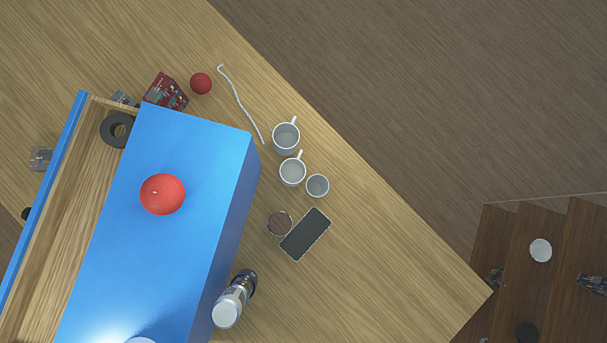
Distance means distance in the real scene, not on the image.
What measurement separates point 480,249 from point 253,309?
4.866 ft

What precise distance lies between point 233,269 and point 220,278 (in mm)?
213

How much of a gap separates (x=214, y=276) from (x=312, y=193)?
0.435 metres

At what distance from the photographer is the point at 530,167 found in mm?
2068

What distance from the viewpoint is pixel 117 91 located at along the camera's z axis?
1.000m

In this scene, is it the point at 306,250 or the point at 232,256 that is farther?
the point at 306,250

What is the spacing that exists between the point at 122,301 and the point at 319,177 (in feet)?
1.890

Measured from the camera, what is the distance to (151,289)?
0.617 metres

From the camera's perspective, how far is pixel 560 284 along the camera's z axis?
136.1cm

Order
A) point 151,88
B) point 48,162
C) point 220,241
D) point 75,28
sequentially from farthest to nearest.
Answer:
1. point 75,28
2. point 48,162
3. point 151,88
4. point 220,241

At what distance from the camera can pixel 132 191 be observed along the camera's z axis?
63.8cm

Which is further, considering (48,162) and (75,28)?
(75,28)

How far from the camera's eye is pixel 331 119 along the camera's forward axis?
2.030 metres

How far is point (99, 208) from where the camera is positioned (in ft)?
2.315

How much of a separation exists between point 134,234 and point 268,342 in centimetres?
57.0

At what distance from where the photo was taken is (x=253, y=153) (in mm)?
775

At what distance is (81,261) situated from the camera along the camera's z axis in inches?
27.15

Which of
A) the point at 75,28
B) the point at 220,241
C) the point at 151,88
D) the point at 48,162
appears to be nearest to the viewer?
the point at 220,241

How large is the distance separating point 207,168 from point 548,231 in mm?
1738

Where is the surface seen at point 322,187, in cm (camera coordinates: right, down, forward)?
(5.7, 4.8, 105.4)

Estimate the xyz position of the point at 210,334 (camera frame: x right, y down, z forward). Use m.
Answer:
(-0.251, 0.438, 0.952)

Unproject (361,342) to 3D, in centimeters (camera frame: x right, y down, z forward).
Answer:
(16.7, 49.5, 102.2)
